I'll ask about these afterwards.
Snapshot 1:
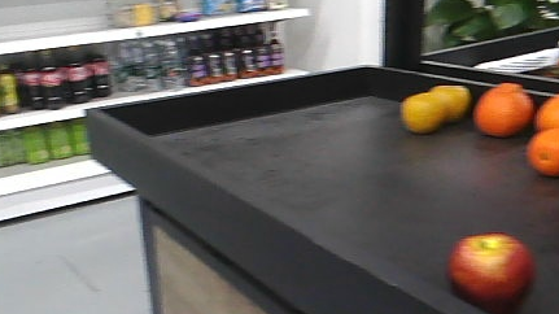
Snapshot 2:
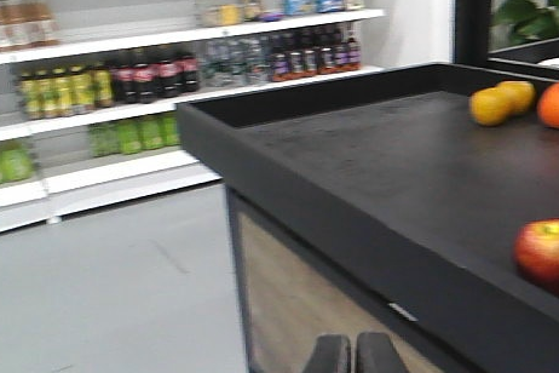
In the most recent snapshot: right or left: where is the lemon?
Right.
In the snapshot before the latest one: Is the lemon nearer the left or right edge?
Right.
